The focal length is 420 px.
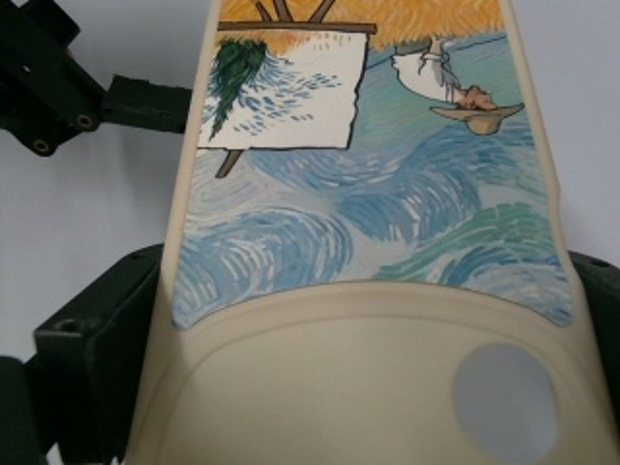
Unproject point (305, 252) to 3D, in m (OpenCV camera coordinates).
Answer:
(-0.001, 0.003, 0.069)

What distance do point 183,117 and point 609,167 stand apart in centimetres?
19.4

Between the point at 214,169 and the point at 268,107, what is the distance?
17mm

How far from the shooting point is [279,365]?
0.205 ft

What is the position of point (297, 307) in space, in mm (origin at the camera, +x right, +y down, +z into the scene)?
(-2, 12, 66)

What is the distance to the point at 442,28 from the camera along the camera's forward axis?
0.09 m

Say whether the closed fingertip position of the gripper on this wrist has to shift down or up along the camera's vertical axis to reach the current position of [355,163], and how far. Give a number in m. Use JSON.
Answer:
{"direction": "up", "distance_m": 0.019}

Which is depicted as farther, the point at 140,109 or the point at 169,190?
the point at 169,190

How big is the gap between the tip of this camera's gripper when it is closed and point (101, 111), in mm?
111

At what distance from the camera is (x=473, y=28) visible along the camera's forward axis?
8.9 cm

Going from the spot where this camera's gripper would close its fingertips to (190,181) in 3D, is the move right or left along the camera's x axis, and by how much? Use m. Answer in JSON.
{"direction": "left", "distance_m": 0.033}

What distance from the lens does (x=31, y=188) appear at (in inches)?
8.73

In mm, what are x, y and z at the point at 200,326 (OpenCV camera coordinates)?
(-17, 15, 66)

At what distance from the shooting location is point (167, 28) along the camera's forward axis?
10.57 inches

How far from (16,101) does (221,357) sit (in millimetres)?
144

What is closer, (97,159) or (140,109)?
(140,109)

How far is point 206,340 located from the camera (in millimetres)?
65

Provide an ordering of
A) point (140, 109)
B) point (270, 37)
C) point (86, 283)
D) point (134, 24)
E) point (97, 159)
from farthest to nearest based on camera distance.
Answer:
1. point (134, 24)
2. point (97, 159)
3. point (86, 283)
4. point (140, 109)
5. point (270, 37)

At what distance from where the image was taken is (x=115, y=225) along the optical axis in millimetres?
207

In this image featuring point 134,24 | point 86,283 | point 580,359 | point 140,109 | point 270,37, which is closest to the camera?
point 580,359

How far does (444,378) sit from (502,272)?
0.064ft

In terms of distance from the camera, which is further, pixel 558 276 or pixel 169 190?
pixel 169 190

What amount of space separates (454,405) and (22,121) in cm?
17.3

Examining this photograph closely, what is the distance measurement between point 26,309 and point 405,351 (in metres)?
0.19

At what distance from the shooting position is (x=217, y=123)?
8.3 cm

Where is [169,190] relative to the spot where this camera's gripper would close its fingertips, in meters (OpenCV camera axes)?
(-0.081, -0.027, 0.101)

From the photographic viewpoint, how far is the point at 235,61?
0.295 ft
